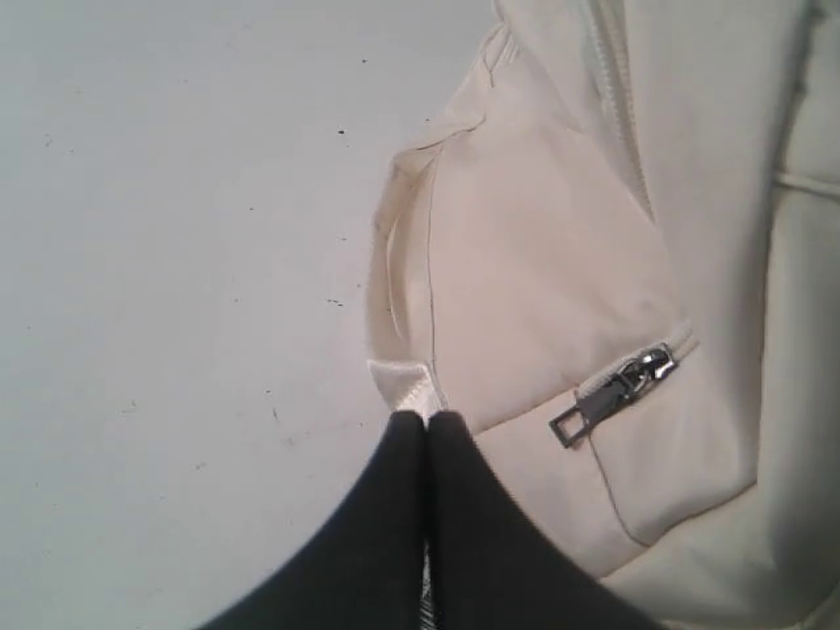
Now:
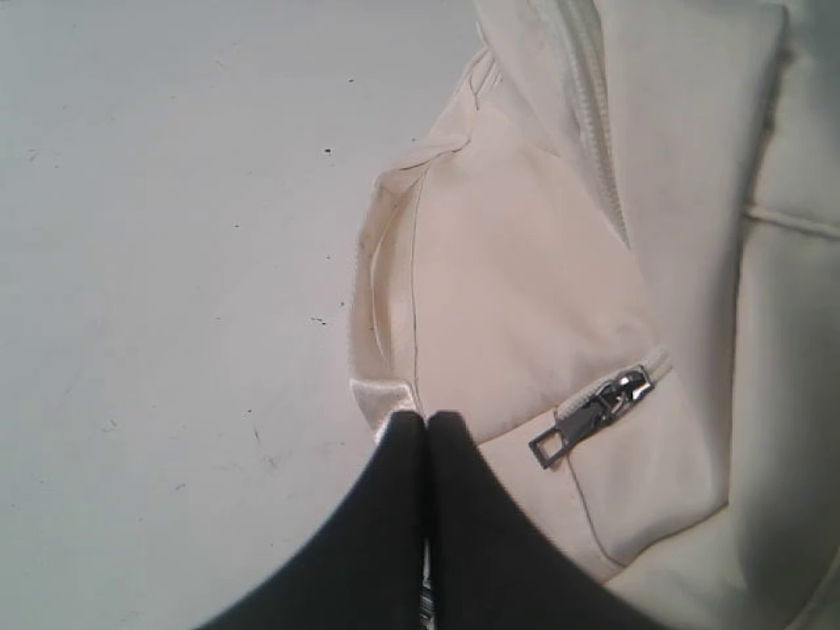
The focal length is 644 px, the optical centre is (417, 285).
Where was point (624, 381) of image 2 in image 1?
[647, 359]
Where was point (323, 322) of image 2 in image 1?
[339, 303]
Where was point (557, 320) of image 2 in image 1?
[576, 299]
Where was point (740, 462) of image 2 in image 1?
[769, 440]
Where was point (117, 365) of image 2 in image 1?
[136, 349]
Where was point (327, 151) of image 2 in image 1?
[340, 132]
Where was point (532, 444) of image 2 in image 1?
[552, 423]
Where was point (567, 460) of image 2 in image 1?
[589, 439]
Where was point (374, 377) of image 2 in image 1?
[392, 357]
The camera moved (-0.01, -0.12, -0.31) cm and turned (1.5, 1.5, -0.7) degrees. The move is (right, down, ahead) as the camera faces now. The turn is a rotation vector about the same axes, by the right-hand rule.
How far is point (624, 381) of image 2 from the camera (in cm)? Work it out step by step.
Match in image 1: (647, 359)
Lens distortion: small
With the camera's turn undone = (647, 359) rotated by (-1.5, -1.5, 0.7) degrees = (628, 378)
Shift in x = 628 - 624 = 4 px, too small to triangulate
Depth ≈ 19.7 cm
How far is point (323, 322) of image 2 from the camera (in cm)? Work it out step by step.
Match in image 1: (339, 303)
Lens distortion: small
With the camera's turn undone = (339, 303) rotated by (-1.5, -1.5, 0.7) degrees = (321, 319)
Shift in y = 319 - 322 = -3 px, too small to triangulate
Depth ≈ 32.3 cm
